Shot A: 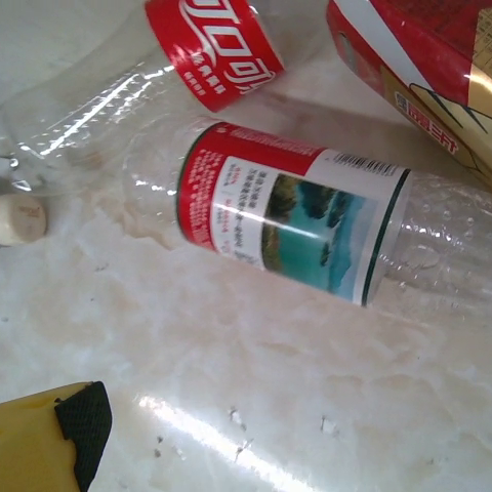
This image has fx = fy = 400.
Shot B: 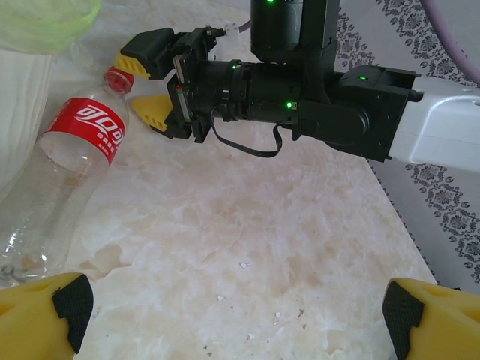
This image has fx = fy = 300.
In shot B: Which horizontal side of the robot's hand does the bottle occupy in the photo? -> left
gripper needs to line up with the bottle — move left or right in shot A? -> right
